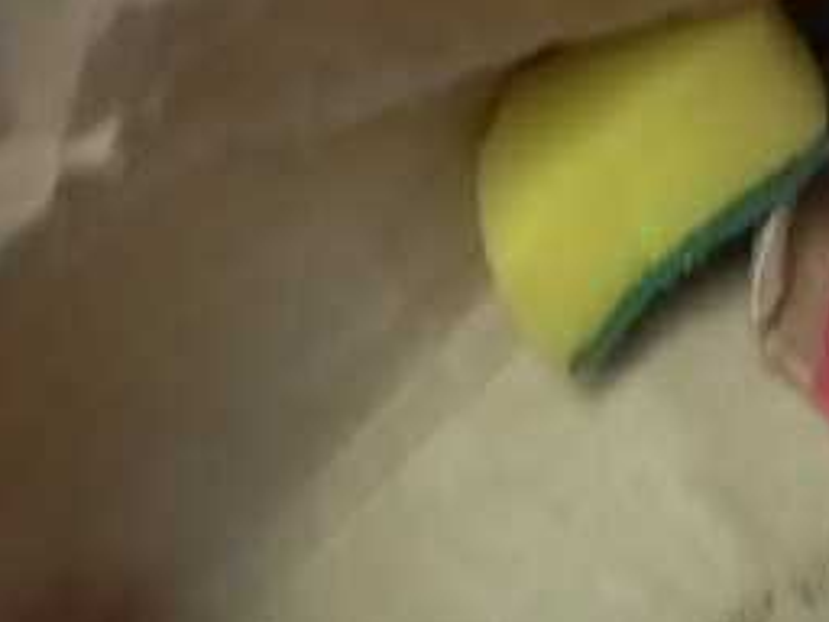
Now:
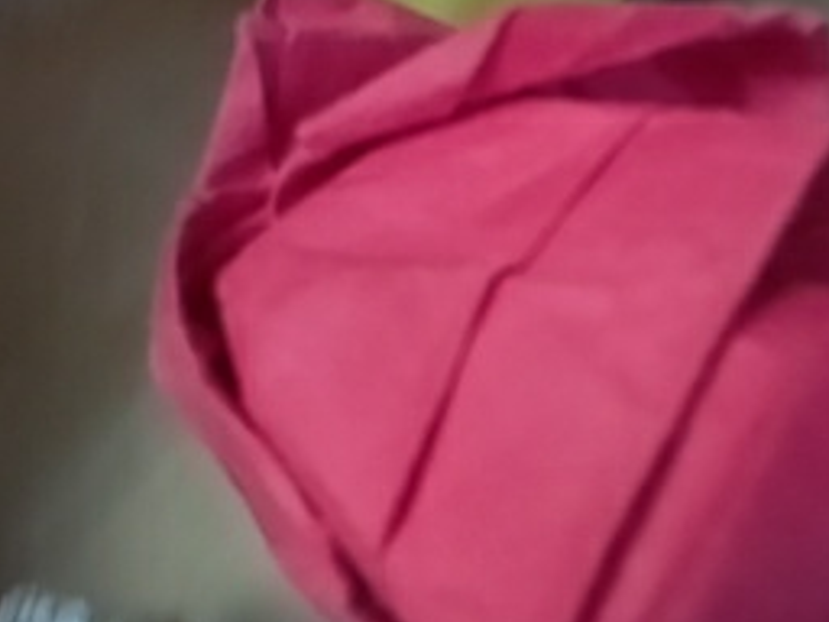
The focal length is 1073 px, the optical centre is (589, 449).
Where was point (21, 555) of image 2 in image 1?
[206, 610]
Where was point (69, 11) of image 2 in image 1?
[322, 140]
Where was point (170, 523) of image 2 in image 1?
[343, 579]
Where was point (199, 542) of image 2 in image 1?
[370, 597]
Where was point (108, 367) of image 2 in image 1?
[294, 440]
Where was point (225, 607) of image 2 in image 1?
out of view
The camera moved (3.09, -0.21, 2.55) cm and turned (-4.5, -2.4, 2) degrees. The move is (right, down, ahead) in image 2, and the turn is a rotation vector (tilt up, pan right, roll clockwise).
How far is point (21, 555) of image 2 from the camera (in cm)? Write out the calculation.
Same point in image 1: (206, 610)
Lens distortion: too large to triangulate
Depth by eye ≈ 17.0 cm
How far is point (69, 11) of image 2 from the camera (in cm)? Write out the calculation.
Same point in image 1: (322, 140)
Lens distortion: too large to triangulate
Depth by eye ≈ 13.3 cm
